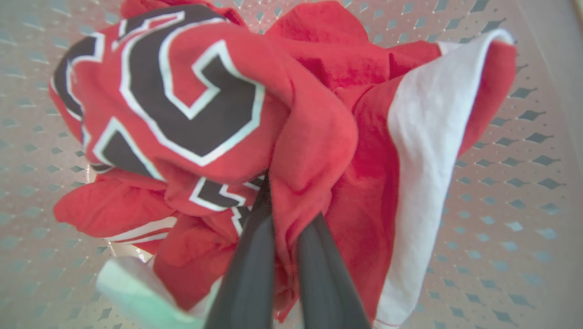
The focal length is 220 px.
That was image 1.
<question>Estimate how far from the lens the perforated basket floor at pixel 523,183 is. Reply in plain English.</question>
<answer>The camera is 11.9 cm from the perforated basket floor at pixel 523,183.</answer>
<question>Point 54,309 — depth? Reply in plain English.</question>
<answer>Around 11.0 cm.</answer>
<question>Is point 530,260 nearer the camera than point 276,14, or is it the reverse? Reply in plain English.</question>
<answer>point 530,260</answer>
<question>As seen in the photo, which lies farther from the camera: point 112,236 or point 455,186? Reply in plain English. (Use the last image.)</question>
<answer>Point 455,186 is the farther one.</answer>
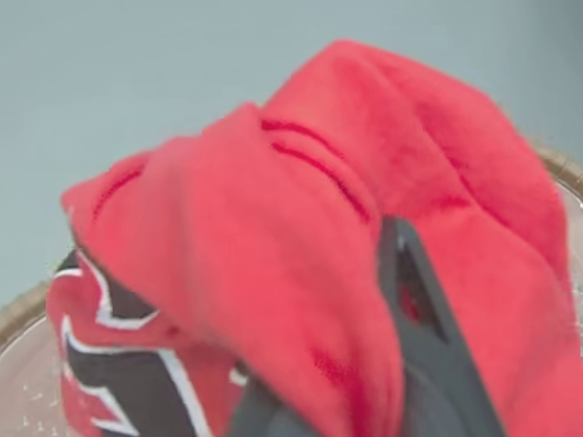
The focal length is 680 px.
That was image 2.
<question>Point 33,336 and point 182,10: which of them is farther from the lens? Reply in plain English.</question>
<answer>Probably point 182,10.</answer>
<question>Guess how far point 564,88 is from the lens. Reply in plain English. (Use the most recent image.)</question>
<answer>Somewhere near 48.6 cm.</answer>
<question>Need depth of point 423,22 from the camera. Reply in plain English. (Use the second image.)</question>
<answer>Depth: 51.6 cm.</answer>
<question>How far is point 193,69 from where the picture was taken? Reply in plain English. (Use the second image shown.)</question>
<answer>Maybe 50.6 cm.</answer>
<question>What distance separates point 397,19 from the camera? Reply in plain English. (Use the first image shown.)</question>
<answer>I'd estimate 14.2 cm.</answer>
